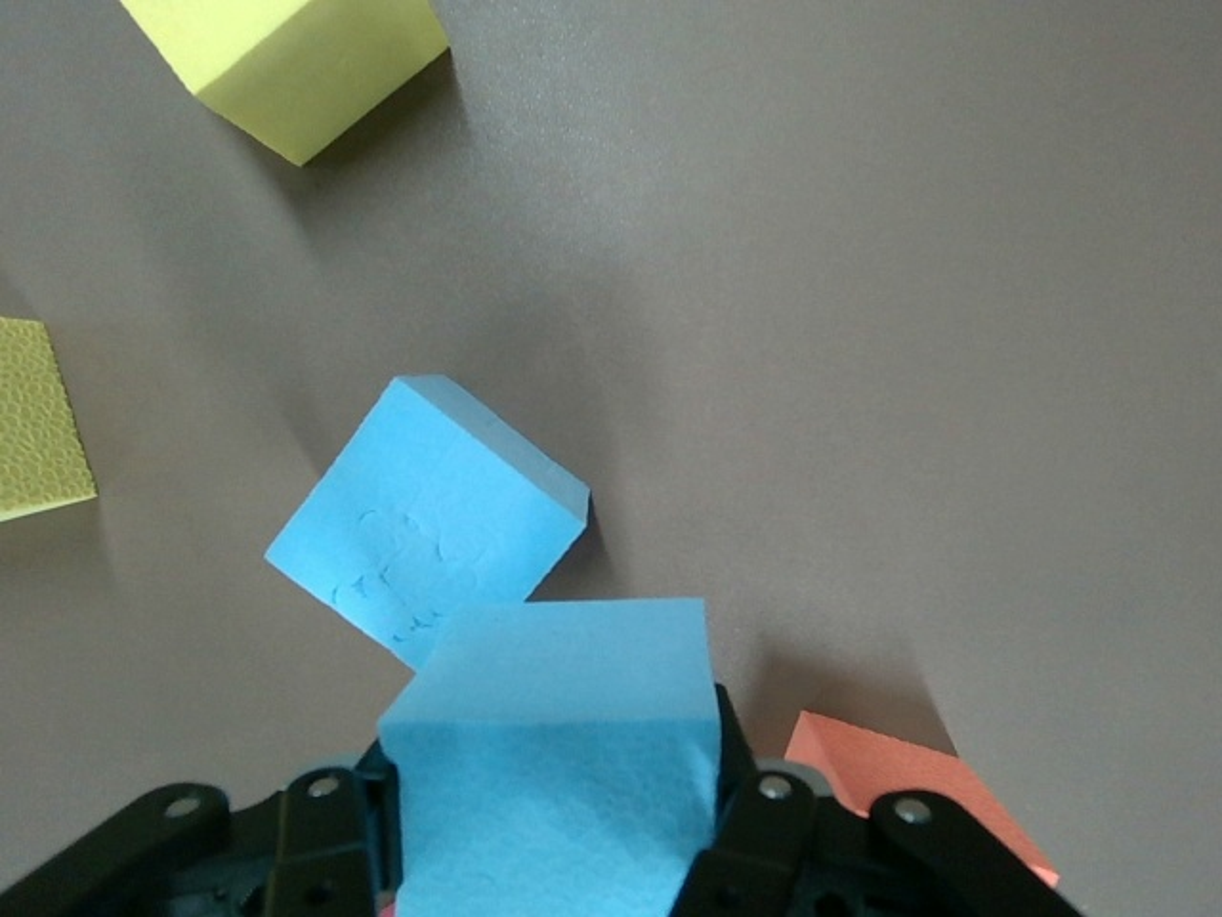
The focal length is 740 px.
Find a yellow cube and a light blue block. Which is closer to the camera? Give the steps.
Yellow cube: pixel (44, 469), depth ~ 22.9 cm
Light blue block: pixel (554, 740), depth ~ 11.9 cm
Depths: 11.9 < 22.9
Answer: light blue block
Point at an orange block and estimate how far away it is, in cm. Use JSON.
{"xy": [867, 765], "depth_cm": 23.0}
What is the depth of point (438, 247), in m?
0.239
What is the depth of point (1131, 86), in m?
0.233
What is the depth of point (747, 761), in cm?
12.5
